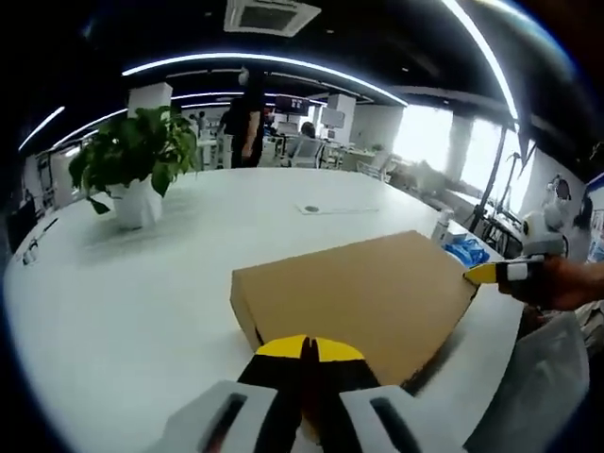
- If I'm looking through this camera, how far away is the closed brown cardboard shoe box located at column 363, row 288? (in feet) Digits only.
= 0.5
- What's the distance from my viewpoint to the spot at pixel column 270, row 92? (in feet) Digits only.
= 15.4
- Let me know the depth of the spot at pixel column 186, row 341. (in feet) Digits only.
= 0.6
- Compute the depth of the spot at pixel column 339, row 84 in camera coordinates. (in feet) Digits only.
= 12.4
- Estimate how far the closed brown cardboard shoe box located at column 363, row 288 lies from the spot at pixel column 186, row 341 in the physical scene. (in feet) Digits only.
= 0.7
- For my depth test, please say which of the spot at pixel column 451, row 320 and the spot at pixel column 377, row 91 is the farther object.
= spot at pixel column 377, row 91
